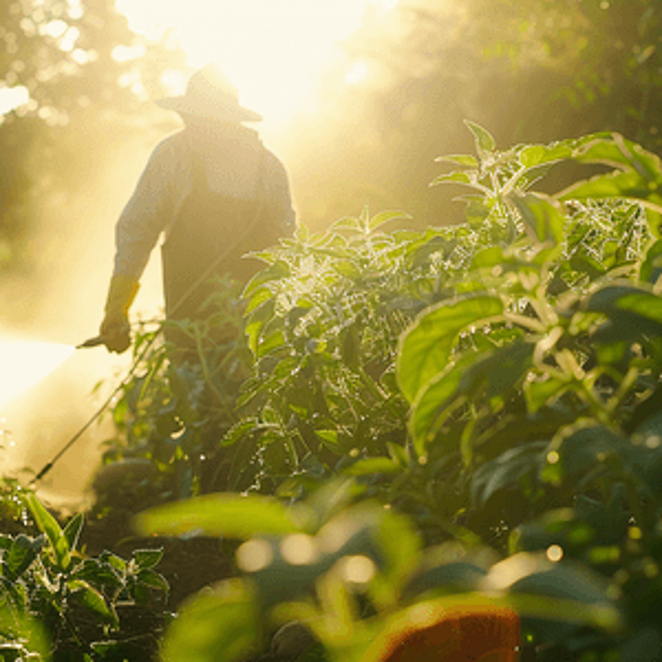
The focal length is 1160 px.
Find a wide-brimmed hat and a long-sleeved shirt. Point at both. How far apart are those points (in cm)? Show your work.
Wide-brimmed hat: pixel (210, 98), depth ~ 454.5 cm
Long-sleeved shirt: pixel (175, 186), depth ~ 438.8 cm
Gap across the image ~ 38.3 cm
Depth gap = 454.5 - 438.8 = 15.7 cm
Total distance = sqrt(gap across the image**2 + depth gap**2) = sqrt(38.3**2 + 15.7**2) = 41.4 cm
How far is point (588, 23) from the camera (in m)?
5.93
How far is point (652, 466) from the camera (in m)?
1.57
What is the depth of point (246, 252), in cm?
443.6
